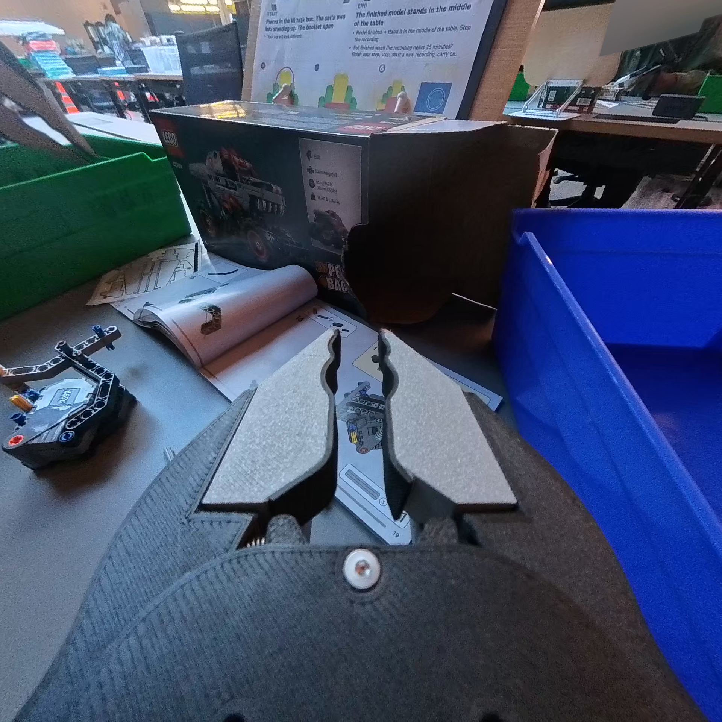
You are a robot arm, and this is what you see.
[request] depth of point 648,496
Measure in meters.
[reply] 0.088
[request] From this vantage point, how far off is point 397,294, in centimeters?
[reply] 28.8
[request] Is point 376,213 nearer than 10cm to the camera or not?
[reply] No
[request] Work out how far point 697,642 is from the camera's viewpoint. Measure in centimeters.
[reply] 7.4
